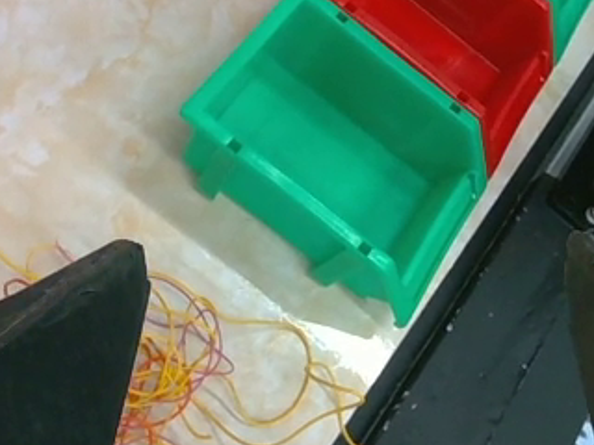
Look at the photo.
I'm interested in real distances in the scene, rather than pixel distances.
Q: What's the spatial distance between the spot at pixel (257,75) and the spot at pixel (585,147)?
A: about 26.3 centimeters
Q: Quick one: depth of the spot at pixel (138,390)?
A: about 40.8 centimeters
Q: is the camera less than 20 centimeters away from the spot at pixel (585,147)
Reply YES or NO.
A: NO
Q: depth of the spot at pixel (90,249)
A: about 43.1 centimeters
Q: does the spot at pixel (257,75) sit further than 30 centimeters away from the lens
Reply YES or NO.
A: YES
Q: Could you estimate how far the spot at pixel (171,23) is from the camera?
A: about 48.6 centimeters
